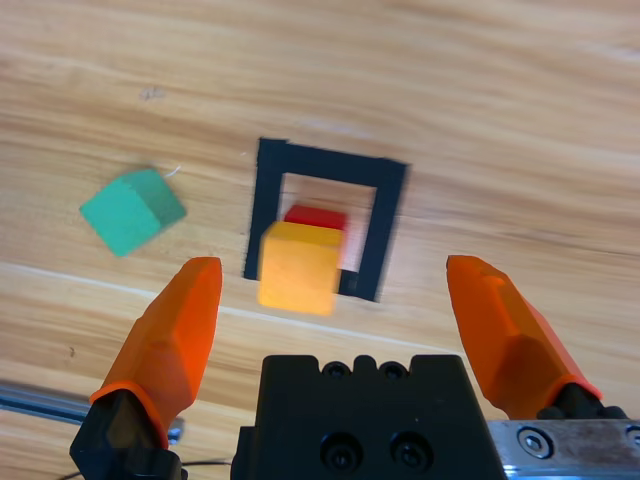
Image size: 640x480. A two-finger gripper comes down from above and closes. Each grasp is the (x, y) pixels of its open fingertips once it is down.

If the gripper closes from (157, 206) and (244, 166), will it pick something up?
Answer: No

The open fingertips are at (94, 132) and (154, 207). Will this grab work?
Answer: No

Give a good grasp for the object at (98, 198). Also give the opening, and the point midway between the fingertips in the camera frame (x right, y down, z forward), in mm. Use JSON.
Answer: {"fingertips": [[137, 152], [155, 258]], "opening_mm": 75, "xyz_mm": [-121, -29, 273]}

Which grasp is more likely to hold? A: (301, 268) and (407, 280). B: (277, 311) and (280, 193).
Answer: B

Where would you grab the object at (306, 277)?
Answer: [[252, 250], [357, 266]]

